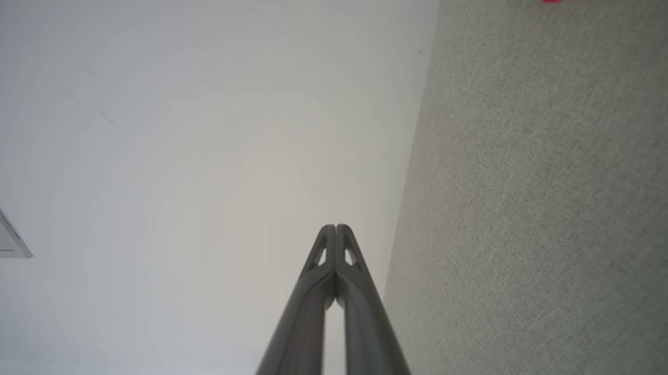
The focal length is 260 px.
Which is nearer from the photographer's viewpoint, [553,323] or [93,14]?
[553,323]

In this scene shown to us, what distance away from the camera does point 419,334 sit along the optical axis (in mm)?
306

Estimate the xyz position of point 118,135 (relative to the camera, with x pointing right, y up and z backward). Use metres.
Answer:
(-0.390, 0.132, -0.456)

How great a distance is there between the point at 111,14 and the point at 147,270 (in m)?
0.483

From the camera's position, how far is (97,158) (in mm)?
469

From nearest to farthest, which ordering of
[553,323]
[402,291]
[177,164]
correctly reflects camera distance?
[553,323]
[402,291]
[177,164]

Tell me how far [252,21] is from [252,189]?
0.283 meters

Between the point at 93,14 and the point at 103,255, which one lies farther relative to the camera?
the point at 103,255

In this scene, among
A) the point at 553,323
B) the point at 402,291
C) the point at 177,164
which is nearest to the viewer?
the point at 553,323

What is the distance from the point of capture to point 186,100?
1.440 ft

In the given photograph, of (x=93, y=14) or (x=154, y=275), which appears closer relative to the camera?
(x=93, y=14)

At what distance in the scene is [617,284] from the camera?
0.107m

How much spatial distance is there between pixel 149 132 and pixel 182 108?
0.258ft

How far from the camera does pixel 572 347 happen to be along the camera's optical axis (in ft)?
0.420

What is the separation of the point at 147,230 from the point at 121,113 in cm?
22.8

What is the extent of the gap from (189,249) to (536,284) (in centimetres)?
58.3

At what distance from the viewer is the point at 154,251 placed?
543 mm

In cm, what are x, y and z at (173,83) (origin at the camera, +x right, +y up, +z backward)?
(-27.1, 21.1, -43.0)

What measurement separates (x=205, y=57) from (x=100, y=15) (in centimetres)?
17.4

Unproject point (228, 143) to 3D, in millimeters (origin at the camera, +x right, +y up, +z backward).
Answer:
(-193, 118, -470)

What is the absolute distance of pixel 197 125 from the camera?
455mm

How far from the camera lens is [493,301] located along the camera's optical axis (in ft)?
0.598

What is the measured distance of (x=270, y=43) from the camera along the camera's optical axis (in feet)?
1.377
